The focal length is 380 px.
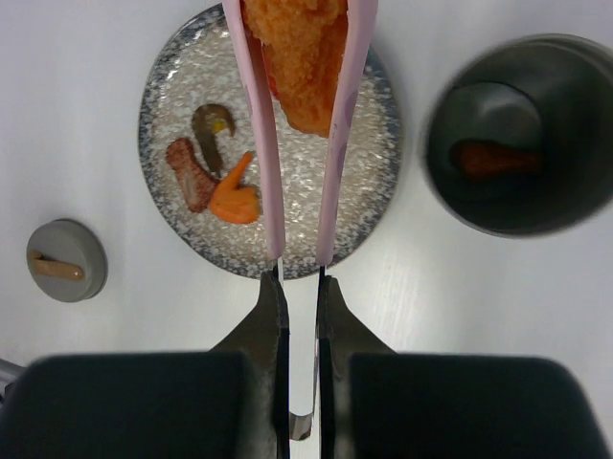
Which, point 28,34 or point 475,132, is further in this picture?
point 28,34

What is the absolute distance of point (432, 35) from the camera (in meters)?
0.32

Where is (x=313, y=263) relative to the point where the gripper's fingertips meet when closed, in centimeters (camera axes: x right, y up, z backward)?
(0.5, -1.1, -23.5)

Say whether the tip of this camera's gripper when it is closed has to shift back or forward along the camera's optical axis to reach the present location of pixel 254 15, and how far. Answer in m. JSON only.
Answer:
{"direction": "back", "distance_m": 0.042}

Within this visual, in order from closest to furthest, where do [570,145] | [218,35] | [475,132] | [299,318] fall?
[570,145]
[475,132]
[218,35]
[299,318]

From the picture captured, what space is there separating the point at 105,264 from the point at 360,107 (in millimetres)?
366

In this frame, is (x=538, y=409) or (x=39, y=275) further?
(x=39, y=275)

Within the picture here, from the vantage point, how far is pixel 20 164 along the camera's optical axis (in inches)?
18.55

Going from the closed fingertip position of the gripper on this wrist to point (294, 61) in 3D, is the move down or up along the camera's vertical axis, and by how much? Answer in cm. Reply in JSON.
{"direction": "up", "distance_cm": 7.2}

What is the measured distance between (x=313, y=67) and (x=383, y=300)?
0.31 meters

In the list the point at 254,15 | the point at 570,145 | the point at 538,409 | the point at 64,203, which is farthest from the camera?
the point at 64,203

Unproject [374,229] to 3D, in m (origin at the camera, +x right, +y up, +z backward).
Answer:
(0.064, 0.004, -0.375)

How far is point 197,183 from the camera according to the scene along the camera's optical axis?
0.40 meters

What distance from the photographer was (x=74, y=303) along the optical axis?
502 millimetres

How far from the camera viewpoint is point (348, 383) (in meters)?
0.04

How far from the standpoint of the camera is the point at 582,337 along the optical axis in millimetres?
349

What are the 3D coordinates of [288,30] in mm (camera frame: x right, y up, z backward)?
(-6, 59, -108)

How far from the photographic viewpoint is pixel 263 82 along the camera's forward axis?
12.1cm

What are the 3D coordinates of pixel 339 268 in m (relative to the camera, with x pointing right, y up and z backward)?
(0.031, -0.036, -0.395)

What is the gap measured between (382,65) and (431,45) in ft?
0.15

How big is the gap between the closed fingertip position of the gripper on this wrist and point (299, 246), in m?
0.24

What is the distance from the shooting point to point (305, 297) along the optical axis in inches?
16.21

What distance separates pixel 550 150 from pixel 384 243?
0.16 metres

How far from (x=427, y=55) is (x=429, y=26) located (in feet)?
0.08

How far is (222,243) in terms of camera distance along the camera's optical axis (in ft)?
1.35

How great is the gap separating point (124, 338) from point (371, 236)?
13.94 inches

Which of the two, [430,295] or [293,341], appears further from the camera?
[293,341]
